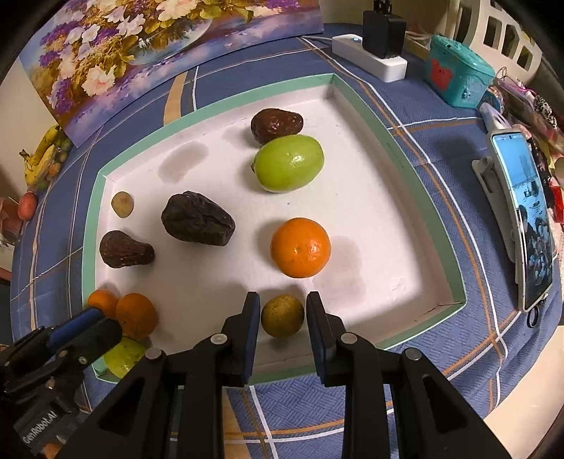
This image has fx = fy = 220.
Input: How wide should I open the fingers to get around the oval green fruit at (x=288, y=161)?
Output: 47mm
